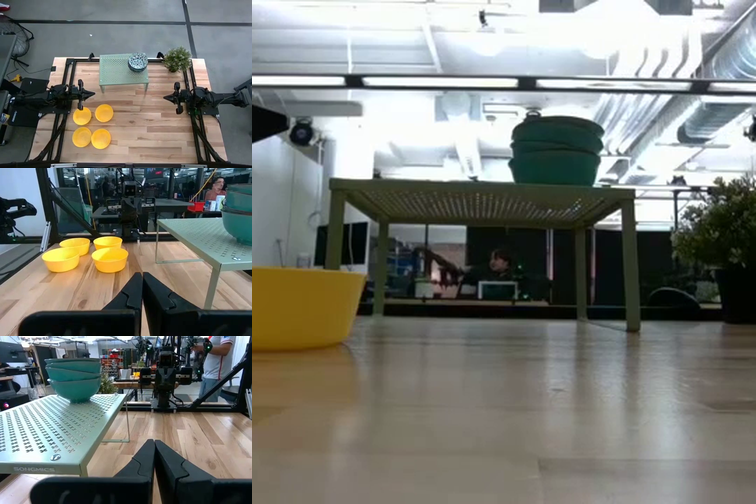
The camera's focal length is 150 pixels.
Q: gripper to the stacked bowls at [74, 375]: go left or go right?
A: Left.
Q: Project the fingertip-to-stacked bowls at [74, 375] vector onto the approach axis: how long is it (cm)?
A: 23.7cm.
Q: Estimate the vertical offset, in the end effector's frame, from the end-effector axis to the stacked bowls at [74, 375]. [cm]
A: 3.8cm up.
